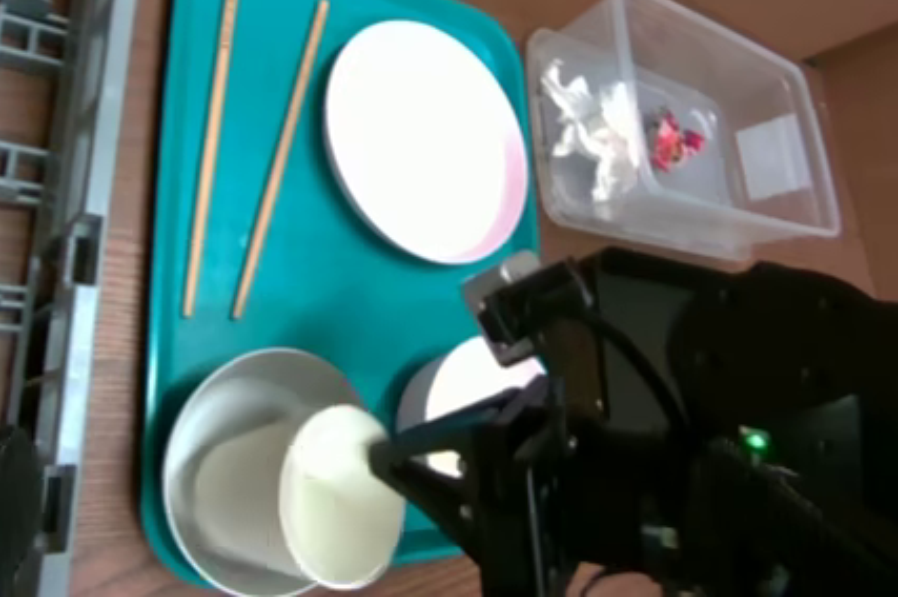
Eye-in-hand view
<question>gripper to the cup at [299, 513] move?? left right up down fwd back
Answer in inches. Answer in a sentence.</question>
<answer>The fingertips need to go 1 inch left, 7 inches down and 6 inches forward.</answer>
<question>Which is the shorter reach from the fingertips, the small white dish at [425, 148] or the teal tray at [356, 303]? Answer in a sentence.</question>
<answer>The teal tray is closer.</answer>
